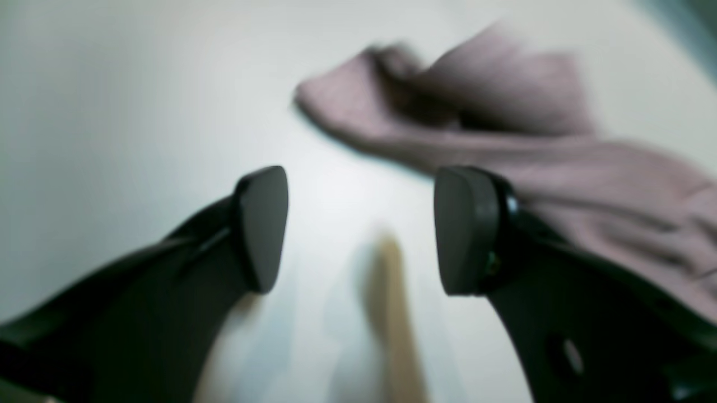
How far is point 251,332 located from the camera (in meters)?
0.144

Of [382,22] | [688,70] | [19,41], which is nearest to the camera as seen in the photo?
[19,41]

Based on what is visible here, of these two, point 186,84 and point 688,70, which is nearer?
point 186,84

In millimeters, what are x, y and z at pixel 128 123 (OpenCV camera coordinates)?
(-115, -40, 147)

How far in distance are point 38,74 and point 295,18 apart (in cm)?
13.4

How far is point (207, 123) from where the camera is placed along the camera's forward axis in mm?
157

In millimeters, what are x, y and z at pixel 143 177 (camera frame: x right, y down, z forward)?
(-104, -13, 143)

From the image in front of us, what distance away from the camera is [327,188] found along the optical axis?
0.559 feet

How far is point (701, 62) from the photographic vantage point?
0.304 m

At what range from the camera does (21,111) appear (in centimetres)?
13.8

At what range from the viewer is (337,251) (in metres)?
0.163

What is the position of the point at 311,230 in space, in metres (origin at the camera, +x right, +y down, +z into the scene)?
(-0.028, 0.014, 0.163)

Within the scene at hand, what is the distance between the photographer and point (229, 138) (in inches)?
6.23

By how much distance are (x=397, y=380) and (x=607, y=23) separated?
0.351m

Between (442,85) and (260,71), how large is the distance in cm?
10.9

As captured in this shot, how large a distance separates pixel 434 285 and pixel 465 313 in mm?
25

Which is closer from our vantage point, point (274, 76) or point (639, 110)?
point (274, 76)

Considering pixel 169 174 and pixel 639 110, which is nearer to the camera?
pixel 169 174

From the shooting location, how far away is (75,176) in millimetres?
136

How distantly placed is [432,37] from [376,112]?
78 mm

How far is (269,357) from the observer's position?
0.469ft

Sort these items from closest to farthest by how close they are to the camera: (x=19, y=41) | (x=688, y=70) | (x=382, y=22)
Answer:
1. (x=19, y=41)
2. (x=382, y=22)
3. (x=688, y=70)

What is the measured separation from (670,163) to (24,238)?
0.408 m
